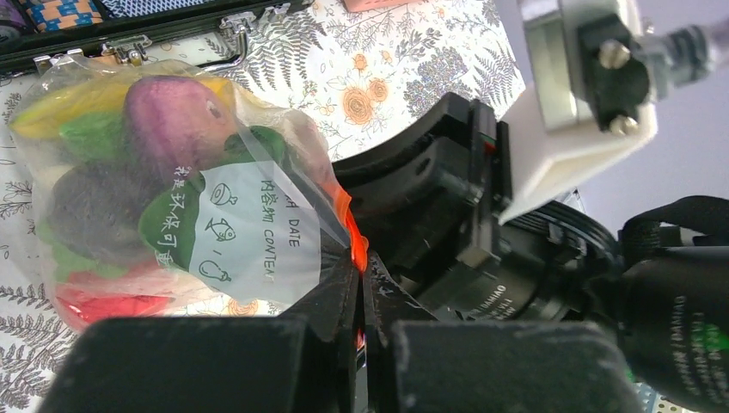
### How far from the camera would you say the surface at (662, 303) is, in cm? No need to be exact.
12

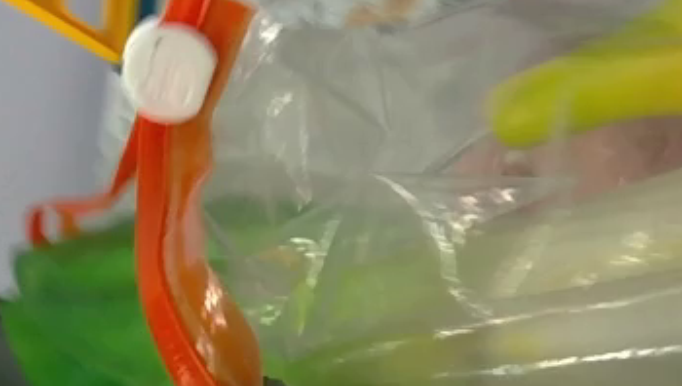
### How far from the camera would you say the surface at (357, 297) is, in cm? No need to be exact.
19

